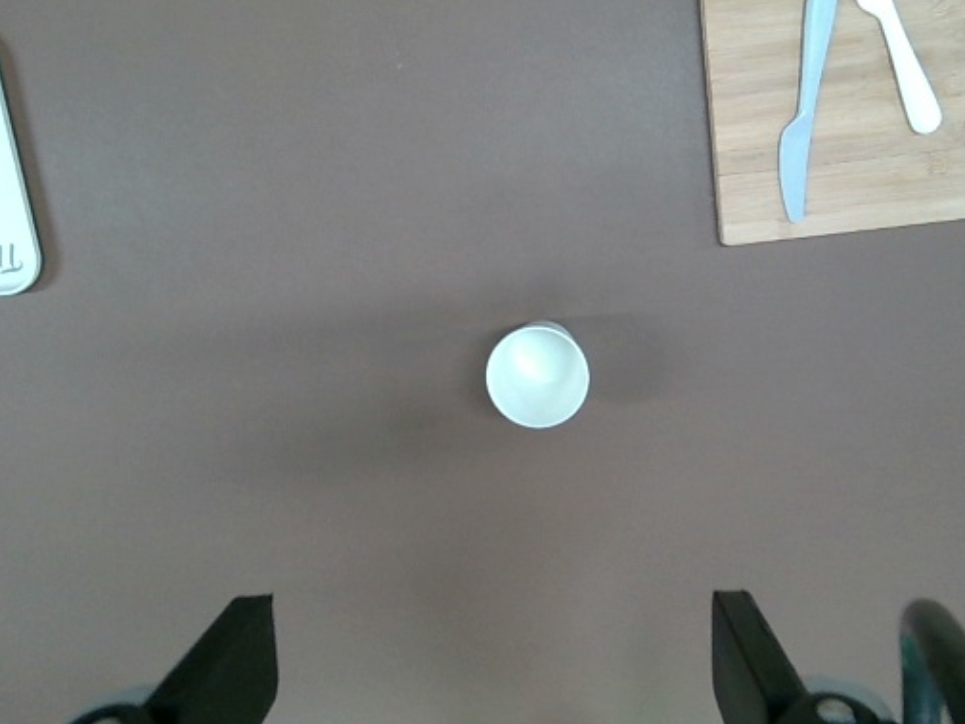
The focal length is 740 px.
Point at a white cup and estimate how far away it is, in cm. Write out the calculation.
Position in the image: (535, 364)
Edge pixels: (492, 399), (583, 354)
Span in pixels = √((583 − 492)² + (399 − 354)²) = 102 px
Actual span ≈ 7.7 cm
Distance = focal length × actual span / span in pixels = 740 × 7.7 / 102 = 55.9 cm
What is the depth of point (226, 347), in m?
0.641
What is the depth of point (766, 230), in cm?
58.4
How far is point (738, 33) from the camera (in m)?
0.558
